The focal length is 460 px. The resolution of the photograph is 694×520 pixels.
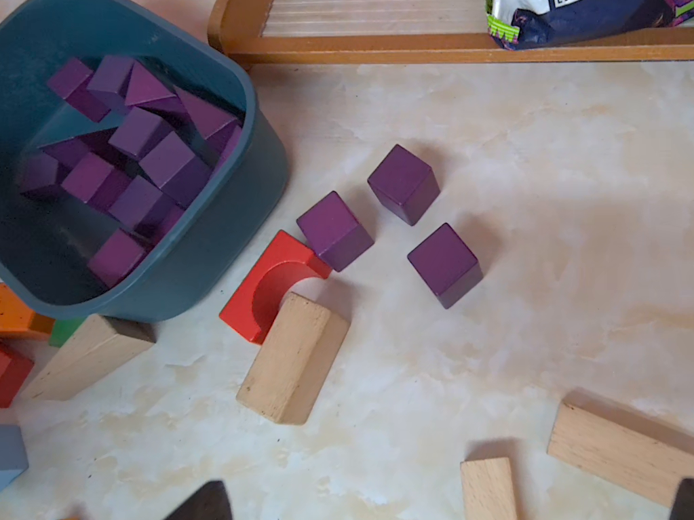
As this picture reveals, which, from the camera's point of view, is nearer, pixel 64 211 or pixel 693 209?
pixel 693 209

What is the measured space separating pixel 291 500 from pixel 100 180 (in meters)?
0.231

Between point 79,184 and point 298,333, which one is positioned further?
point 79,184

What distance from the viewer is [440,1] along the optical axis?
340 mm

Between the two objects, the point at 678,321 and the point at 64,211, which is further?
the point at 64,211

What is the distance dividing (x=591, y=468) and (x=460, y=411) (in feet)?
0.229

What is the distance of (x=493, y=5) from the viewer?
255 millimetres

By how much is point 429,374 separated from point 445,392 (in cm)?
1.3

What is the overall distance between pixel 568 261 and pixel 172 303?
0.235 metres

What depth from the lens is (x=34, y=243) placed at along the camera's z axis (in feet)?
1.105

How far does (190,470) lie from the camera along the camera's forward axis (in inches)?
11.27

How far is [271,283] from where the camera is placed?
11.24 inches

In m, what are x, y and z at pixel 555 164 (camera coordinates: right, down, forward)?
(0.132, -0.056, 0.265)

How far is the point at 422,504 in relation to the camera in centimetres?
23.3

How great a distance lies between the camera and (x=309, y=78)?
1.181ft

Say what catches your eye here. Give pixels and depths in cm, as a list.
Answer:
- rack (638, 47): 24.4 cm

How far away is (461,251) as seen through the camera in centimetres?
23.9

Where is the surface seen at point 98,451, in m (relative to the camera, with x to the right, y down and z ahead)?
(-0.142, 0.106, 0.312)
